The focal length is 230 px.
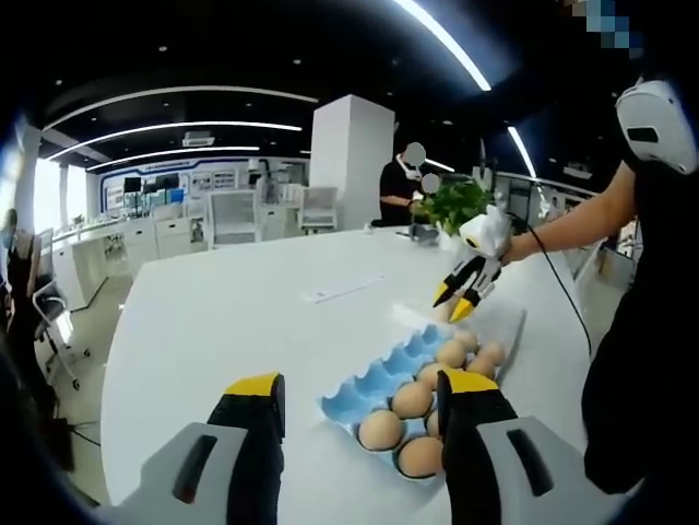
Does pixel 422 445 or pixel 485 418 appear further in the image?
pixel 422 445

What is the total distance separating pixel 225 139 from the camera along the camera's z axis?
16.360 feet

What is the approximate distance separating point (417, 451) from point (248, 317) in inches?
14.82

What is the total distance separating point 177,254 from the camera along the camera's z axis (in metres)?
1.907

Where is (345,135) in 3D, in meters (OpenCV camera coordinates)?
(-0.171, -1.962, 3.087)

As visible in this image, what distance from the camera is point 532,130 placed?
112.88 inches

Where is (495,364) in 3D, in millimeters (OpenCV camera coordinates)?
(197, 140, 265)

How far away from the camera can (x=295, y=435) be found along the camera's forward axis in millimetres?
194

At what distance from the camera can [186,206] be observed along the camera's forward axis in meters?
1.919

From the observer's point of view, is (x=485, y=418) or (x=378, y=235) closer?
(x=485, y=418)

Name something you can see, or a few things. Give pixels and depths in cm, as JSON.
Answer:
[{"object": "egg tray", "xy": [377, 383], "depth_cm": 25.4}, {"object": "green potted plant", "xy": [453, 205], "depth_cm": 87.1}]

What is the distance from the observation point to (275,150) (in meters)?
5.759

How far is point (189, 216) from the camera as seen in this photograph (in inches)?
76.23

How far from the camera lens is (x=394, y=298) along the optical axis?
1.753 ft

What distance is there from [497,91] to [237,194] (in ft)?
12.355

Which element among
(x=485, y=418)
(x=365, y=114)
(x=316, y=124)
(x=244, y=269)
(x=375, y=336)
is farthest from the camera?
(x=316, y=124)

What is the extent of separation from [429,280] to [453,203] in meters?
0.414

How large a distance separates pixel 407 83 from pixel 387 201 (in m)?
2.598
